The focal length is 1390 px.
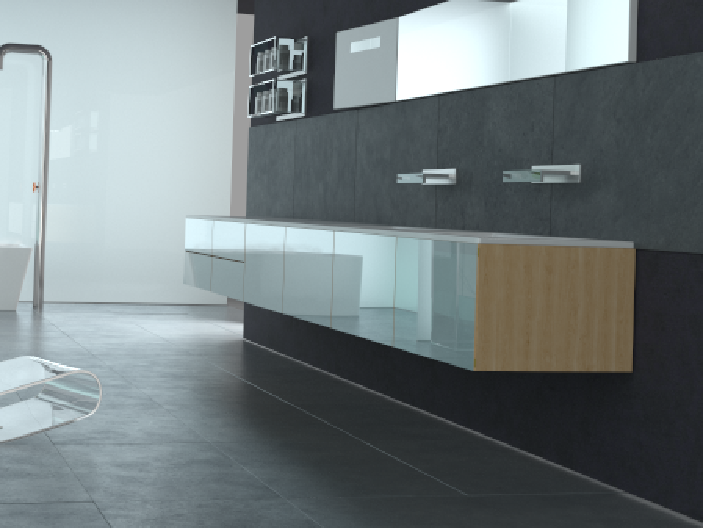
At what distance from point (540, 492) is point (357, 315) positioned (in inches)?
60.4

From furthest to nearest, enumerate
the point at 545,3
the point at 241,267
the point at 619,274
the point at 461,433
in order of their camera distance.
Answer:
1. the point at 241,267
2. the point at 461,433
3. the point at 545,3
4. the point at 619,274

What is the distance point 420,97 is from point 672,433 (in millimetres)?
3187

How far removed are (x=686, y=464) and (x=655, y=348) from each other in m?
0.50

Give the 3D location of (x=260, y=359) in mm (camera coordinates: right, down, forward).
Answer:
(-701, 729, 10694)

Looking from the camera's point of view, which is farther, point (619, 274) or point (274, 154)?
point (274, 154)

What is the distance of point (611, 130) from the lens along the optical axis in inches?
247

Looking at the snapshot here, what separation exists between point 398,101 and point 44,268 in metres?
7.05

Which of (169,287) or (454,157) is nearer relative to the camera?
(454,157)

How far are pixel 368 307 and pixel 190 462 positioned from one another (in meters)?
1.29

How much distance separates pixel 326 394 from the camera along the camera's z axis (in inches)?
351

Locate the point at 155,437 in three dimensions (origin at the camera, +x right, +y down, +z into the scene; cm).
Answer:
(-98, 87, 699)

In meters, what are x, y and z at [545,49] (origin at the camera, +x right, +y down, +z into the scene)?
(0.95, -1.05, 6.84)

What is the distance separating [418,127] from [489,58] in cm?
106

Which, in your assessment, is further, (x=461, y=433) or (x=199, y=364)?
(x=199, y=364)

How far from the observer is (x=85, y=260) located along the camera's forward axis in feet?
51.0

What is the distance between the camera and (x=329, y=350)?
9.99 meters

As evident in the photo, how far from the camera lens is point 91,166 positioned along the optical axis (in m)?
15.5

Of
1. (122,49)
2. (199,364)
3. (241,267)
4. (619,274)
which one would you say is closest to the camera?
(619,274)

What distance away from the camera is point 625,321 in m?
6.11

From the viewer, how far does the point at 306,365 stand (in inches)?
410

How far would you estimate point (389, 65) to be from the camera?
8.83 m

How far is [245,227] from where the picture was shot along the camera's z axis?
30.8ft
